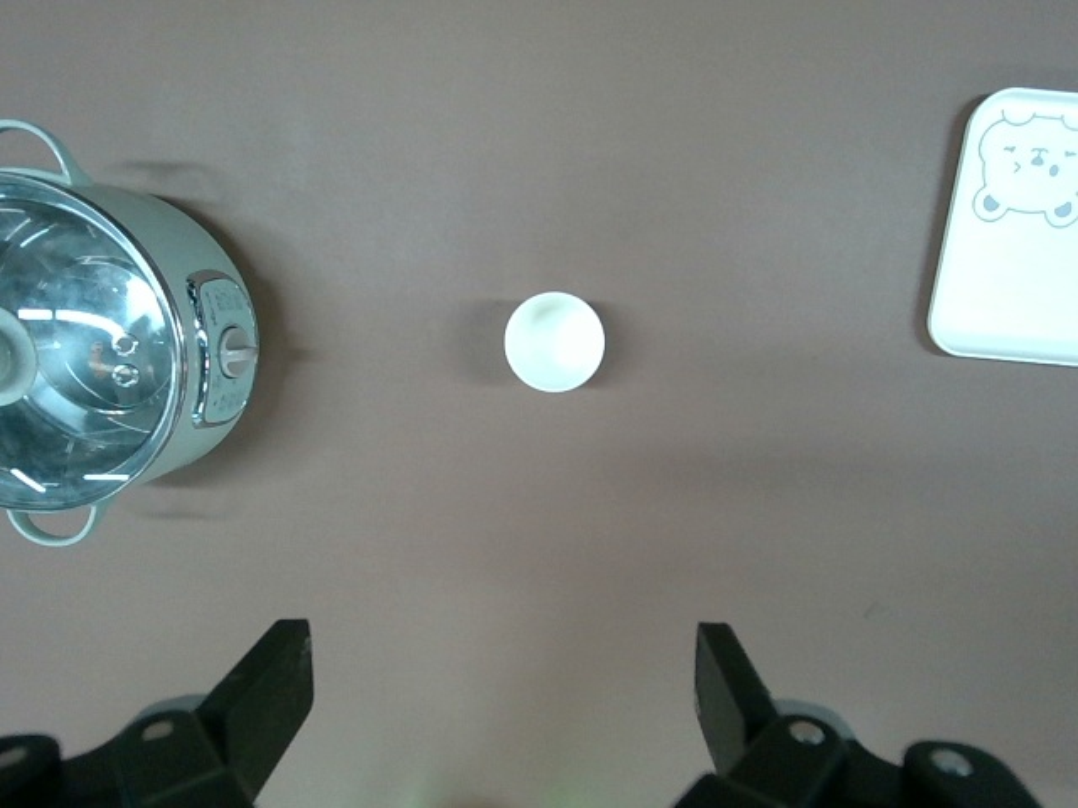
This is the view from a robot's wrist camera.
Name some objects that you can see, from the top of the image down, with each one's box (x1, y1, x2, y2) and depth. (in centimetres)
1. white rectangular tray: [928, 88, 1078, 365]; 56.5 cm
2. white electric cooking pot: [0, 120, 258, 545]; 52.7 cm

